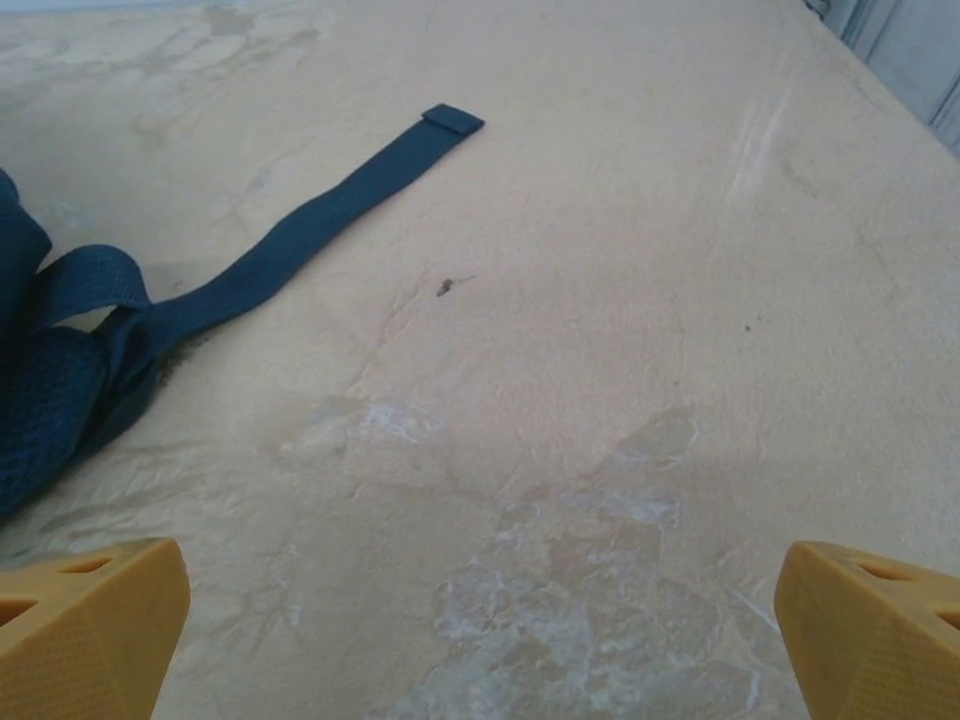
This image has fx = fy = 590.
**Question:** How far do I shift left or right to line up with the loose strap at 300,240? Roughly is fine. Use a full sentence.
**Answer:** Lining my fingers up with the loose strap at 300,240 takes a sideways move of 3 inches left.

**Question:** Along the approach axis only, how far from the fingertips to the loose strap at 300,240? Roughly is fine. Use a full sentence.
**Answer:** The along-axis distance from the fingertips to the loose strap at 300,240 works out to 6 inches.

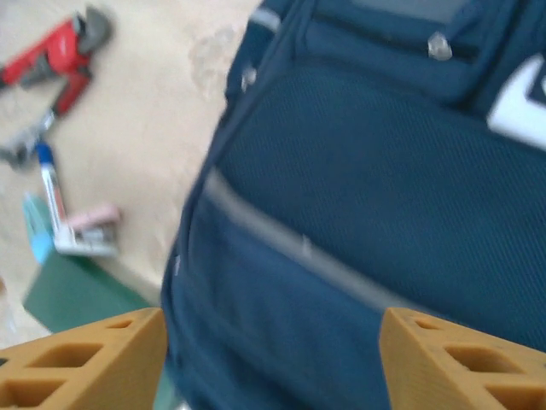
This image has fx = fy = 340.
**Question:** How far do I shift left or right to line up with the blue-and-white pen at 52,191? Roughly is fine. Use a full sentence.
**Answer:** Lining my fingers up with the blue-and-white pen at 52,191 takes a sideways move of 10 inches left.

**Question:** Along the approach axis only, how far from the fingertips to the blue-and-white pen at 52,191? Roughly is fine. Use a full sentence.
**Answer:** The along-axis distance from the fingertips to the blue-and-white pen at 52,191 works out to 11 inches.

